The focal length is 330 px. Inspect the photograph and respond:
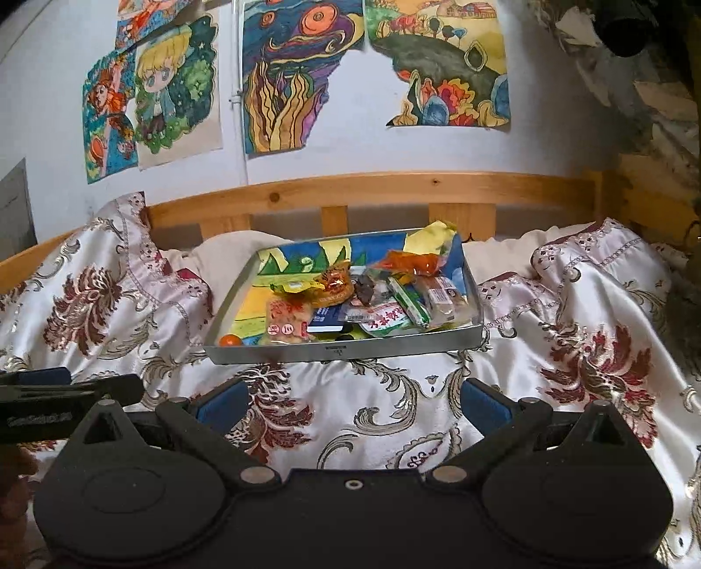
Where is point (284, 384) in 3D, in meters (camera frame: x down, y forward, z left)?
(0.093, 0.359, 0.079)

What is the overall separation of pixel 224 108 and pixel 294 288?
461 millimetres

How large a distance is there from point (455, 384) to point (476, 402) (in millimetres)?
209

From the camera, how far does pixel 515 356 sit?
0.324m

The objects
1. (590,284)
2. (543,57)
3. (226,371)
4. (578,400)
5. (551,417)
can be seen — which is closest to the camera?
(551,417)

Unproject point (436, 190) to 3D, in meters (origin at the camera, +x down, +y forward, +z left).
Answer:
(-0.190, 0.520, -0.138)

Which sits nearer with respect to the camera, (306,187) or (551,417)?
(551,417)

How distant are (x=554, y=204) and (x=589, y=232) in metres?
0.143

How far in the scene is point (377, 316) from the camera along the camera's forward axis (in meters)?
0.400

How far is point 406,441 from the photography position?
10.36 inches

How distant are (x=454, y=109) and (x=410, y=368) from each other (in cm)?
48.1

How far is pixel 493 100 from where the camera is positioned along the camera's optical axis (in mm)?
492

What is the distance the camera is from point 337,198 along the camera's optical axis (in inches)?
21.75

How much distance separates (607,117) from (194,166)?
0.901m

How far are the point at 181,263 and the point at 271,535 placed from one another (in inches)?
23.11

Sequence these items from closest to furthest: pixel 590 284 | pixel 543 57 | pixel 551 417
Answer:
pixel 551 417 → pixel 590 284 → pixel 543 57

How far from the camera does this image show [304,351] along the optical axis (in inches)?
15.06

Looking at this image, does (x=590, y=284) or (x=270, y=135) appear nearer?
(x=590, y=284)

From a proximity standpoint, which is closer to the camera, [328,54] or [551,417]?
[551,417]

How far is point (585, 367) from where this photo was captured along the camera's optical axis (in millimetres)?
243

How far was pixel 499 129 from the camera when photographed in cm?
51.4

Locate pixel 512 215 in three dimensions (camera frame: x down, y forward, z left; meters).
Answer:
(-0.154, 0.520, -0.281)

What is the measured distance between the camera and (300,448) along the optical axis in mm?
273
